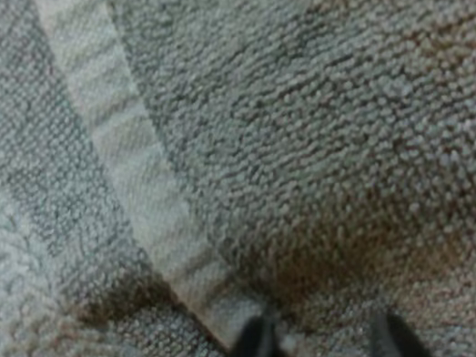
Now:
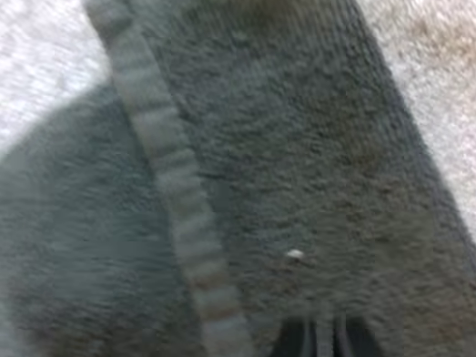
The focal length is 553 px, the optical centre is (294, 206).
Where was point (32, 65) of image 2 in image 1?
out of view
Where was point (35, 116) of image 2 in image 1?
out of view
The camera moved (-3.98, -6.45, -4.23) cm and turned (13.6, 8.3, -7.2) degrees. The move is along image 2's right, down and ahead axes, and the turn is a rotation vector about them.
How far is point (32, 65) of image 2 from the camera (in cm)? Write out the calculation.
Same point in image 1: out of view, so can't triangulate
Depth ≈ 15.6 cm
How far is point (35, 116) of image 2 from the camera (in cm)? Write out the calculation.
Same point in image 1: out of view, so can't triangulate
Depth ≈ 15.8 cm
